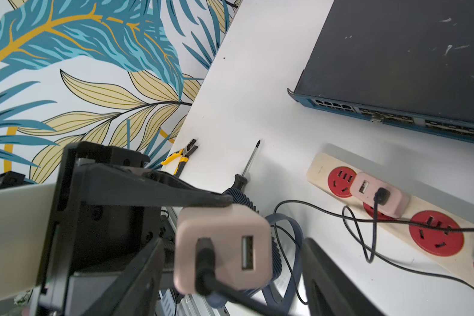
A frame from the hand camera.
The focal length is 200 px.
**Within the camera frame, is the dark network switch near (415, 32) situated up or down from the power strip near (434, 240)?**
up

**Tell me: right or left, which direction moves the gripper away from the pink plugged-in adapter near (397, 202)?**
left

**As pictured, are the gripper fingers to the right or the left of the dark network switch near (415, 32)?**
left

**Which way in the image, up or down, should the robot move the dark network switch near (415, 32) to put it at the pink plugged-in adapter near (397, 202)?**
down

**which way from the power strip near (434, 240) is the gripper in the image, left or right?**
left

**gripper goes 50 cm forward, fingertips short of the dark network switch near (415, 32)?**
nope

